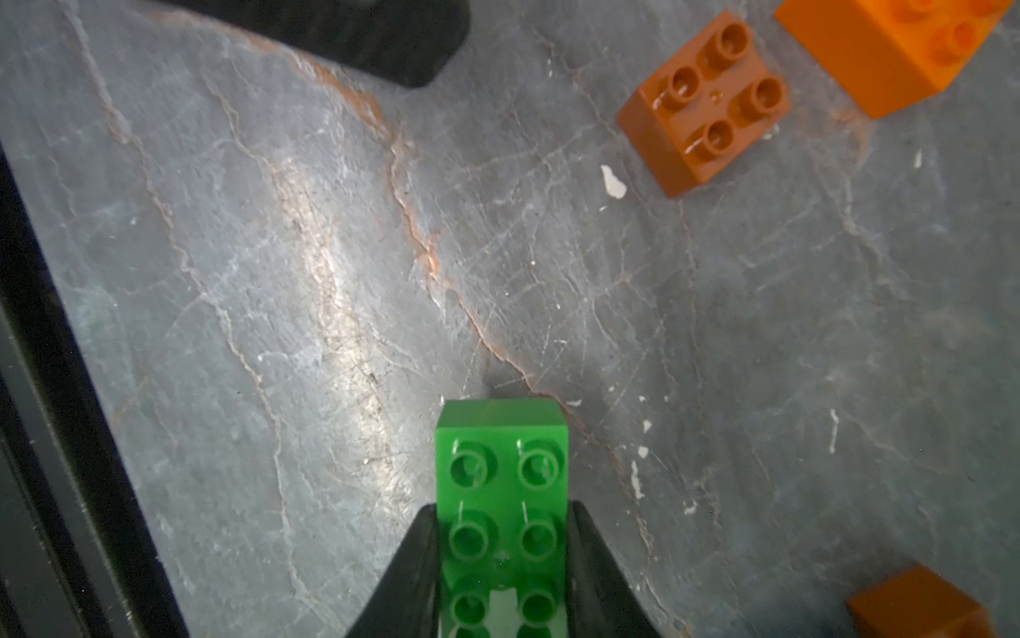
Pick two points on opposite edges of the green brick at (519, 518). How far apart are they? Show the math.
Real span ≈ 2.9 cm
Edges: (438, 518), (565, 518)
Span in the image = 565 - 438 = 127 px
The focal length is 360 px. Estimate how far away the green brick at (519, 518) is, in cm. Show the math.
Distance = focal length * real span / span in the image = 360 * 2.9 / 127 = 8.2 cm
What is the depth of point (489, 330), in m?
0.123
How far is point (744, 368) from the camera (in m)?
0.127
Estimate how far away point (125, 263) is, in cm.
11.8
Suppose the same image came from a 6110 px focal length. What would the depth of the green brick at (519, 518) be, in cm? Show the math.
Distance = focal length * real span / span in the image = 6110 * 2.9 / 127 = 139.5 cm
